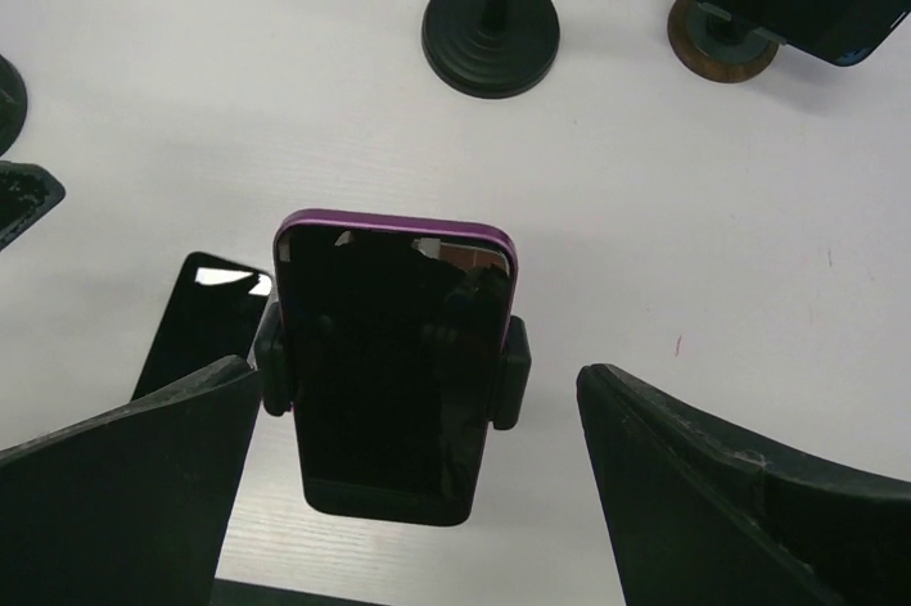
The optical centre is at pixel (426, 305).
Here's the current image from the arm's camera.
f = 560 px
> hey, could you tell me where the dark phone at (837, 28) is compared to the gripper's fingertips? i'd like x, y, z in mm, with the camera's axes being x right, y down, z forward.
[287, -210, 230]
